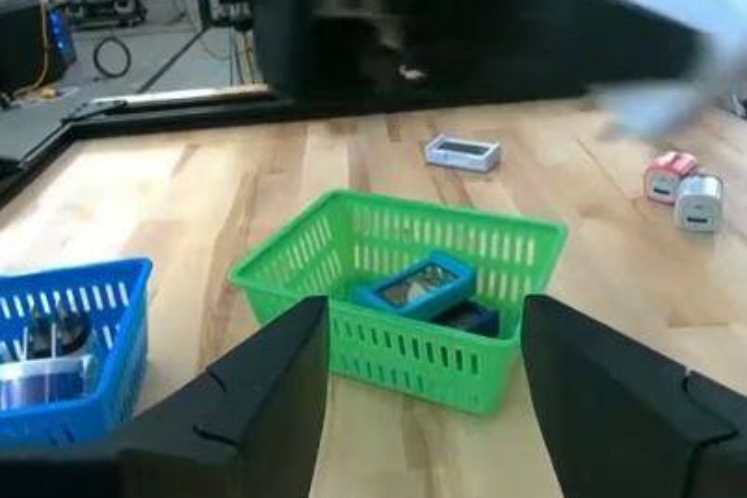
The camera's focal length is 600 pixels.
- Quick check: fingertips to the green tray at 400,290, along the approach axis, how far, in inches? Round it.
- 8 inches
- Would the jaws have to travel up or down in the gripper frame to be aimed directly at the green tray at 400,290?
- down
